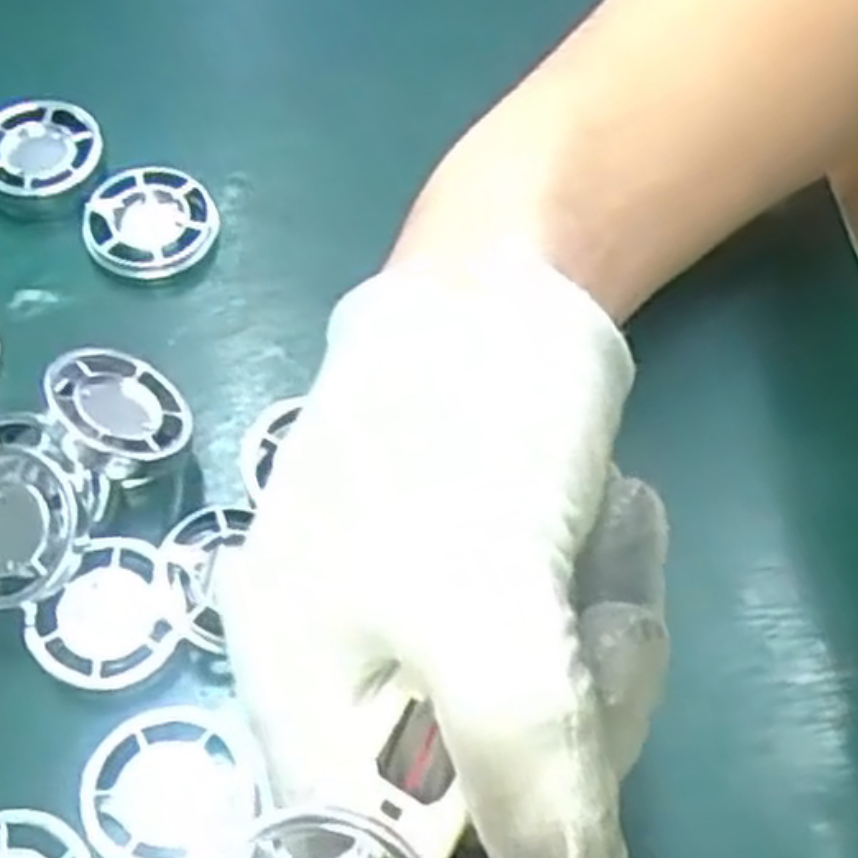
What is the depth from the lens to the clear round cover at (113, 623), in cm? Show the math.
Opposite edges: (23, 631), (182, 632)
Physical size parallel to the image plane ≈ 3.9 cm
Size in the image = √((182 − 23)² + (632 − 631)²) = 159 px
Focal length ≈ 1200 px
Depth = focal length × physical size / size in the image = 1200 × 3.9 / 159 = 29.4 cm
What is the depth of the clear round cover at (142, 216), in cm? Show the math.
Opposite edges: (81, 223), (220, 223)
Physical size parallel to the image plane ≈ 4.2 cm
Size in the image = 220 − 81 = 139 px
Depth = focal length × physical size / size in the image = 1200 × 4.2 / 139 = 36.3 cm
